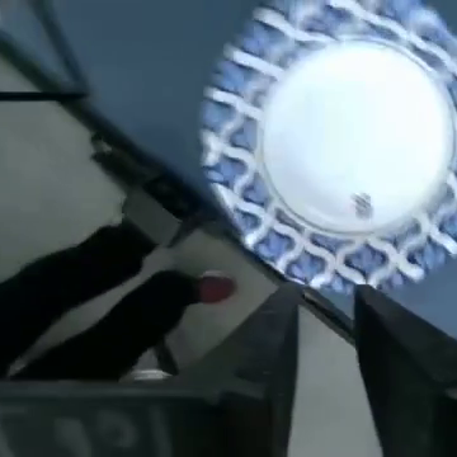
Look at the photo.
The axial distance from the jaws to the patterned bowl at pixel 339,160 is 0.177 meters.
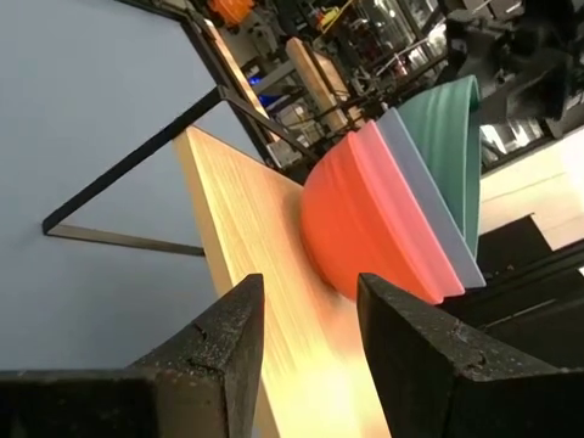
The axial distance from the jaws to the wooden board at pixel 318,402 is 0.090 meters.
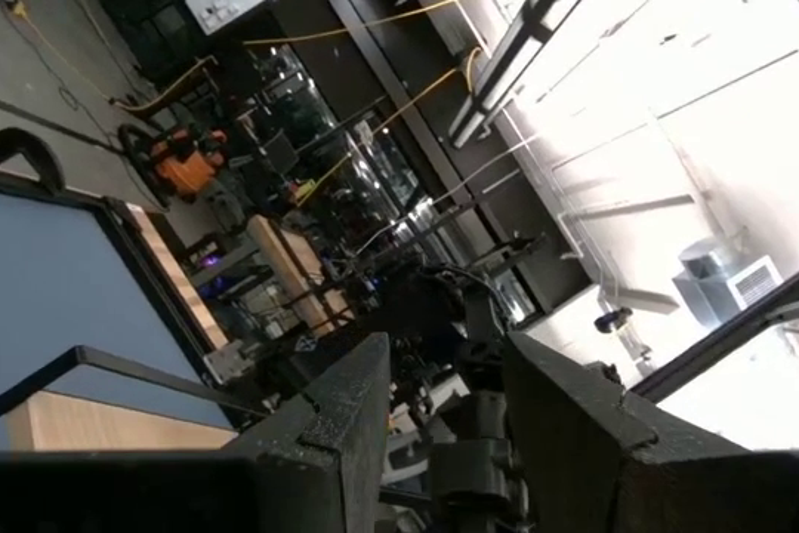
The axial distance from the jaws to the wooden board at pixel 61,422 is 0.110 meters.
